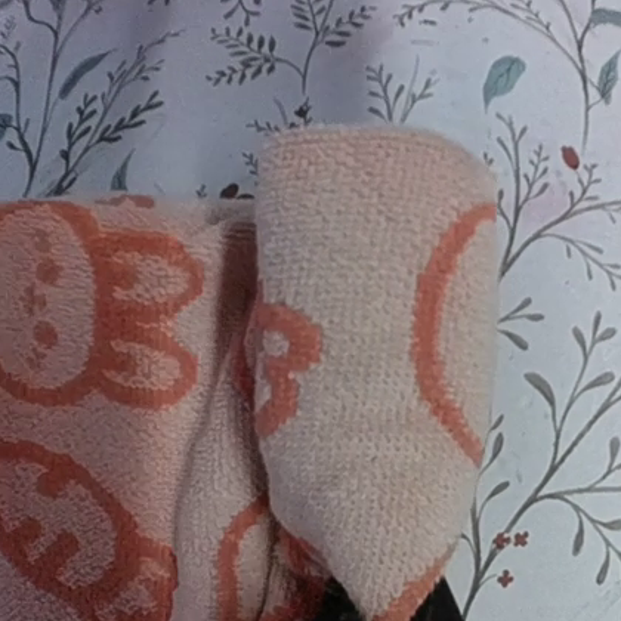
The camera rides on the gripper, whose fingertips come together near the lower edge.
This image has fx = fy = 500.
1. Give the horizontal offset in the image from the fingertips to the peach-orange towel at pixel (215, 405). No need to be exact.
3cm left
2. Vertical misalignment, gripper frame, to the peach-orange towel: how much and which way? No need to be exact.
3cm up
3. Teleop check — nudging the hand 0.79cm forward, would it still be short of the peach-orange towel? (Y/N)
Y
